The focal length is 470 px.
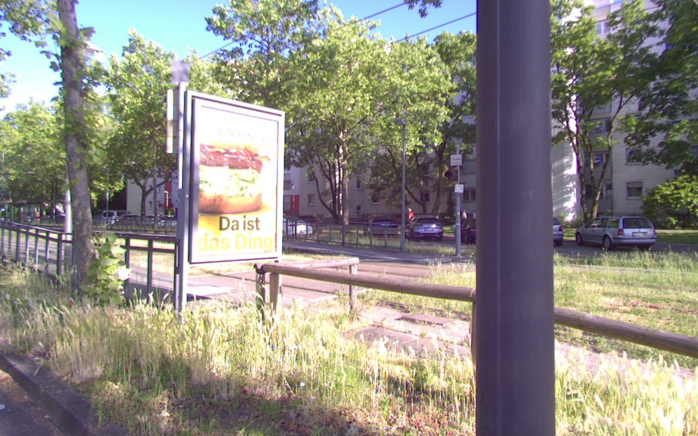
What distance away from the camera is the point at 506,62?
76.9 inches

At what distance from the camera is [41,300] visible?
719 cm

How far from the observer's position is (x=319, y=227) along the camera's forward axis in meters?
19.5

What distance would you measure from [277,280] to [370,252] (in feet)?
23.8

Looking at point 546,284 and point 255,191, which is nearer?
point 255,191

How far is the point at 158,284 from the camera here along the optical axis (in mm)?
8997

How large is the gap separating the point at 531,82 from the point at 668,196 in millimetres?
37496

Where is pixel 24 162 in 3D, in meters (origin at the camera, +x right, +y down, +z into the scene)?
(-34.15, -5.68, 48.41)

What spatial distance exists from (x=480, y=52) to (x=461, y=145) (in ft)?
134

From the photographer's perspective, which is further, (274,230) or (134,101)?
(134,101)

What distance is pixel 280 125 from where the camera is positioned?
20.5 ft

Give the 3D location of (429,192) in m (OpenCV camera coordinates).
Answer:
(8.44, -2.58, 48.74)

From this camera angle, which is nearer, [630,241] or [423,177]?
[630,241]

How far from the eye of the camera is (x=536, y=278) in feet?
32.2

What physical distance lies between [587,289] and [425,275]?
3.78m

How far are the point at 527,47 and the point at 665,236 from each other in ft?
100

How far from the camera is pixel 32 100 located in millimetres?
47411

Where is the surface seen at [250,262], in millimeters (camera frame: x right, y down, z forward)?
(-1256, 548, 5938)

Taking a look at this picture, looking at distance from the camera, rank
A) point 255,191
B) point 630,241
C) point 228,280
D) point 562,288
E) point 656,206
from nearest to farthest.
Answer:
point 255,191 → point 562,288 → point 228,280 → point 630,241 → point 656,206

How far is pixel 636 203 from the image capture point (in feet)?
124

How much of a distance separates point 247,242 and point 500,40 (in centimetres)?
446

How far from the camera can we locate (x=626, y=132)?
32.6 m

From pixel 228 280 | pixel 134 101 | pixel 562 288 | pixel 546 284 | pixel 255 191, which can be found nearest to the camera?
pixel 255 191
